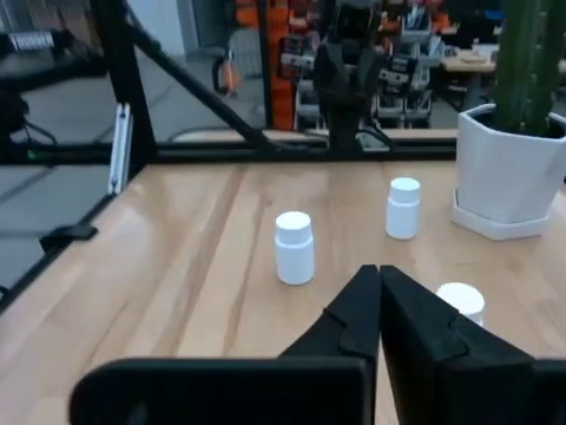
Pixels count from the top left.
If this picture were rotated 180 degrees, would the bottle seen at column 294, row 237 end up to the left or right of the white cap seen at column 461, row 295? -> Right.
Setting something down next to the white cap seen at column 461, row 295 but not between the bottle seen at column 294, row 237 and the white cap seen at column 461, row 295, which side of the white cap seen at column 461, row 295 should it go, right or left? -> Right.
